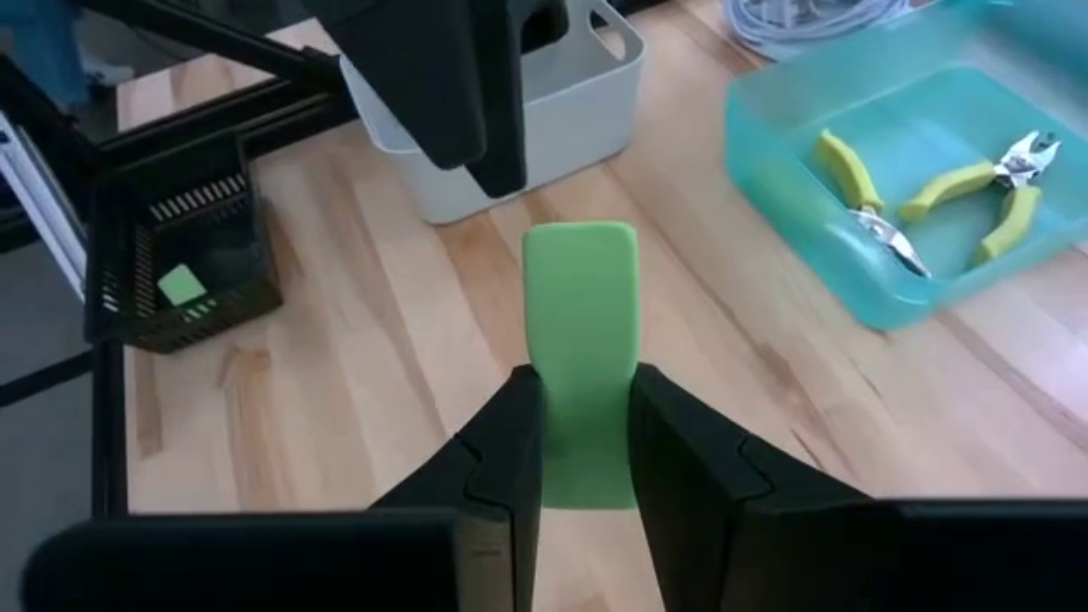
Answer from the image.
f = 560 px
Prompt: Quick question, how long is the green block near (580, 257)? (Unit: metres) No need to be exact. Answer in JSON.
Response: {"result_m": 0.05}

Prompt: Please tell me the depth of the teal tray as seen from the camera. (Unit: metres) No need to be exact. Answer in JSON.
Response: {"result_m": 0.44}

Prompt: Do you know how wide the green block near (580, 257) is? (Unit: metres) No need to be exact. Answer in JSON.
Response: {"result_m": 0.02}

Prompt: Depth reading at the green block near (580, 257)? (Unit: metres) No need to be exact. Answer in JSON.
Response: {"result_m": 0.10}

